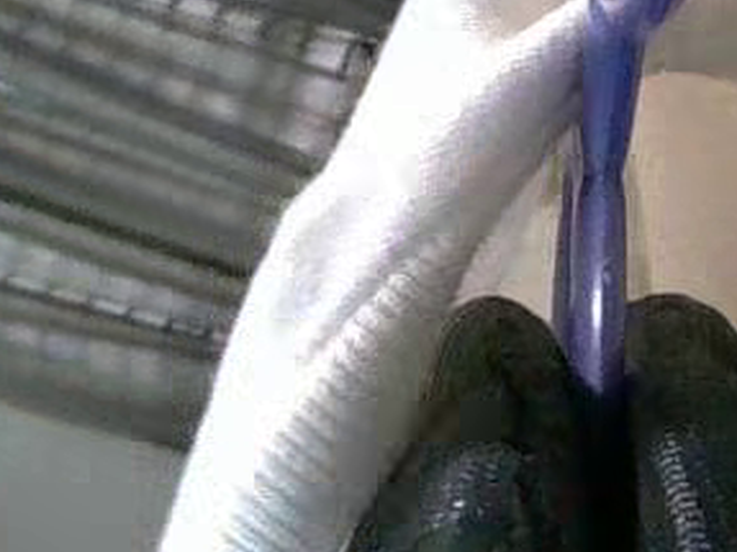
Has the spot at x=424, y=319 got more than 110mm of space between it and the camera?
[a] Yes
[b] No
[b]
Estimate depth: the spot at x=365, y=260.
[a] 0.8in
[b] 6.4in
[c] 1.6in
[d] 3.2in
[d]
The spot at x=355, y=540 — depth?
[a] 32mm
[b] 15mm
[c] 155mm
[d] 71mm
[d]
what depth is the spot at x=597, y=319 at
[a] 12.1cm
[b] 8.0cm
[b]
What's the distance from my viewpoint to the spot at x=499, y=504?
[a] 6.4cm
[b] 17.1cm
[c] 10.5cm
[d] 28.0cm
[a]
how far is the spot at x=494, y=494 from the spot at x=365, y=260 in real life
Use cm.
2.3cm
